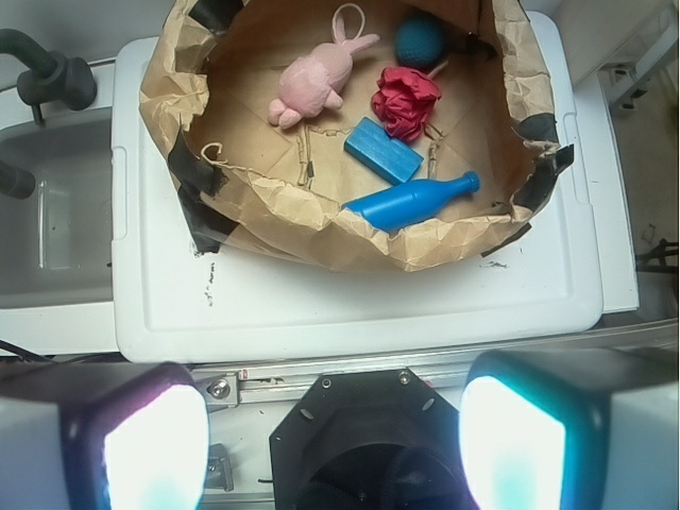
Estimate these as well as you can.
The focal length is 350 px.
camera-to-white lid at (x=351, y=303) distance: 296 mm
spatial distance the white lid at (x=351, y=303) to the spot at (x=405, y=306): 46 mm
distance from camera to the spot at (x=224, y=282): 299 mm
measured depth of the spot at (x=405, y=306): 295 mm
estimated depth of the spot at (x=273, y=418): 294 mm
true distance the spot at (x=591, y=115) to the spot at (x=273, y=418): 400 mm
